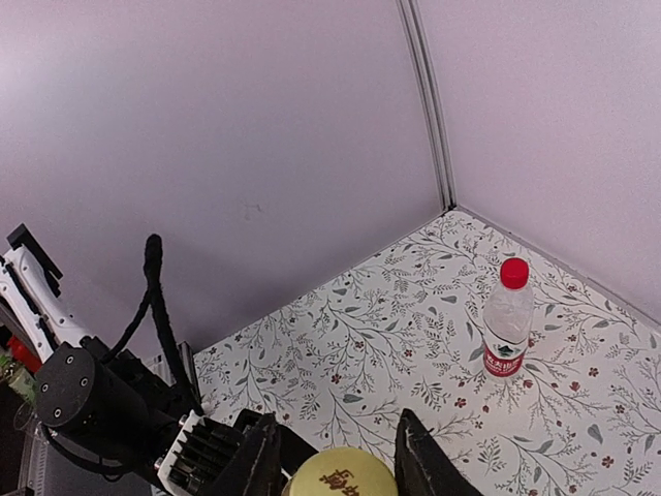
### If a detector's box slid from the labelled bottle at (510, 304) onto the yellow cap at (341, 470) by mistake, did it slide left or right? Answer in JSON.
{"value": "left"}

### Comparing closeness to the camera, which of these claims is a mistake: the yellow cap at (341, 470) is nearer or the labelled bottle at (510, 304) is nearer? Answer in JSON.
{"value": "the labelled bottle is nearer"}

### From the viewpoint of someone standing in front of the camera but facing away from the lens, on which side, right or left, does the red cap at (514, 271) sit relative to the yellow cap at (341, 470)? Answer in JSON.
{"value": "right"}

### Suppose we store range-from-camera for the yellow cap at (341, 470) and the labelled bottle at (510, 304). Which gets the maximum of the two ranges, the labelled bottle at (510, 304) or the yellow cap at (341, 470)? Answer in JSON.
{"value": "the labelled bottle"}

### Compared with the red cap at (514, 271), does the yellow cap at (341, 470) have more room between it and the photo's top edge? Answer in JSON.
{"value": "yes"}

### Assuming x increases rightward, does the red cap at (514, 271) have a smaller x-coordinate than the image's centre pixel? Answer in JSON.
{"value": "no"}

